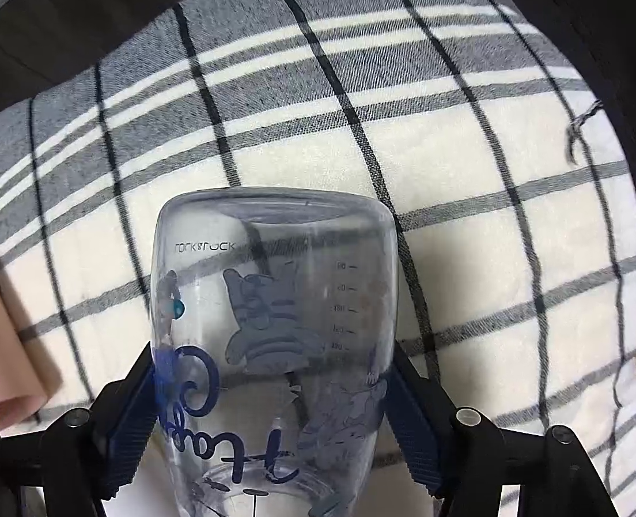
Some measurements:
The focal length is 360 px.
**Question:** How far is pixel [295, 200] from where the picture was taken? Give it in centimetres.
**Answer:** 7.4 centimetres.

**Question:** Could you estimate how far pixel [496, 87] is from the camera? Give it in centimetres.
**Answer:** Approximately 15.2 centimetres.

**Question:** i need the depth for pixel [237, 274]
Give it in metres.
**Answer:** 0.069 metres or so.

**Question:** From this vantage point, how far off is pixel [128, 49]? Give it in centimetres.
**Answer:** 16.5 centimetres, roughly.

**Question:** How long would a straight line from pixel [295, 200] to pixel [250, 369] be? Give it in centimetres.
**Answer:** Around 3.6 centimetres, point to point.

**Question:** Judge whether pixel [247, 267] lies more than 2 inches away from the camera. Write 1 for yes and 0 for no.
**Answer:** 1

